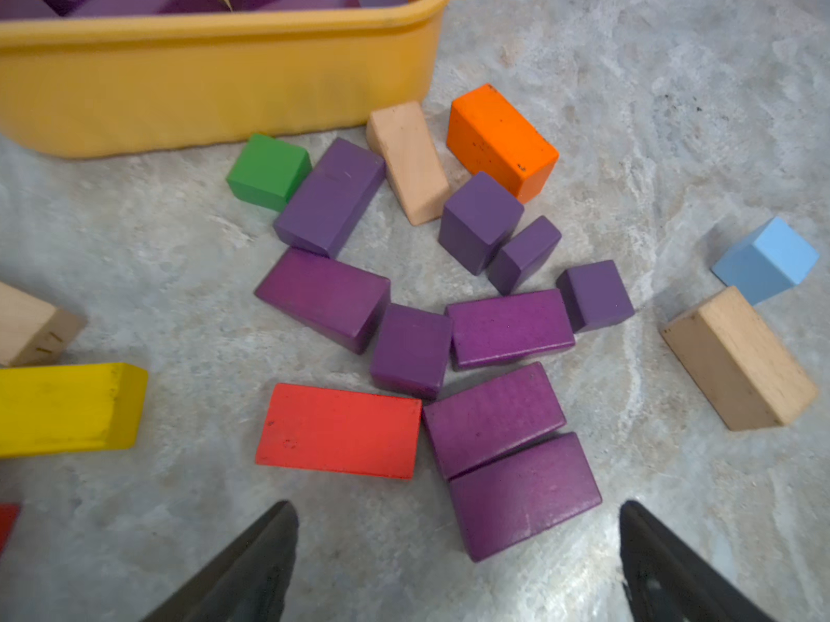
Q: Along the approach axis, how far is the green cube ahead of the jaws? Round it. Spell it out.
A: Fourteen centimetres.
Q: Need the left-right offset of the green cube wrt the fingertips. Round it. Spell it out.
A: Left by ten centimetres.
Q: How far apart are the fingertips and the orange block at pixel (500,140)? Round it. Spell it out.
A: Eighteen centimetres.
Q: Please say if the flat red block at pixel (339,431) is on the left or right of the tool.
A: Left.
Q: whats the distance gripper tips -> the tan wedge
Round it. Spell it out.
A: Seventeen centimetres.
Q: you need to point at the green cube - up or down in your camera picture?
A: Up.
